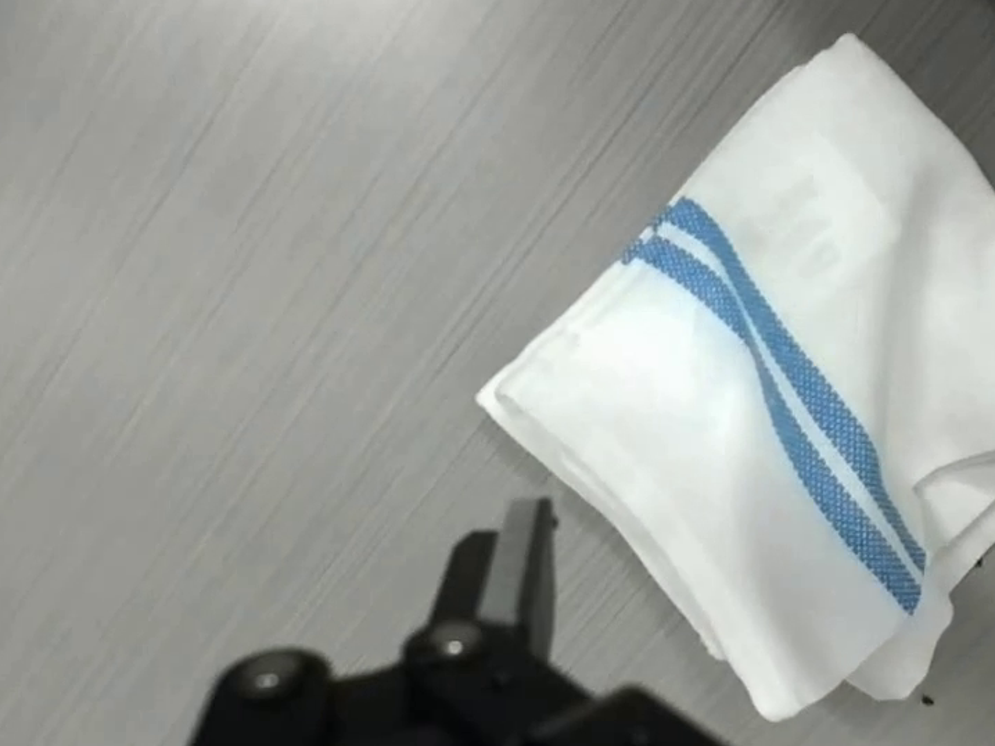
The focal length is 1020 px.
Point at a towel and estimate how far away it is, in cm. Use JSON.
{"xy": [805, 391], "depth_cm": 31.8}
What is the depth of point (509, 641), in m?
0.117
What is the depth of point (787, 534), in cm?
35.0
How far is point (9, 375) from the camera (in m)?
0.358
